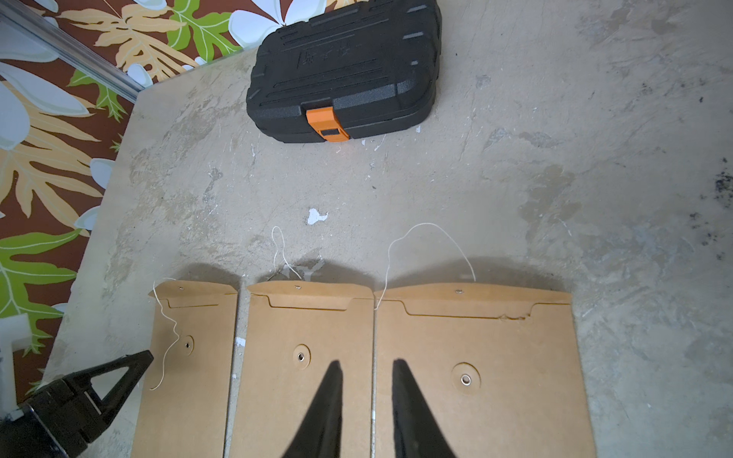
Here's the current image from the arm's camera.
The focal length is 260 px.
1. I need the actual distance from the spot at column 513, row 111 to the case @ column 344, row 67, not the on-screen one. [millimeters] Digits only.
193
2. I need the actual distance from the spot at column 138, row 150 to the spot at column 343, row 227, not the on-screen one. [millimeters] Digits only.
561
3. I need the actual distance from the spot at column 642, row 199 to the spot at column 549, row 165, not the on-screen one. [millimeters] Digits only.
73
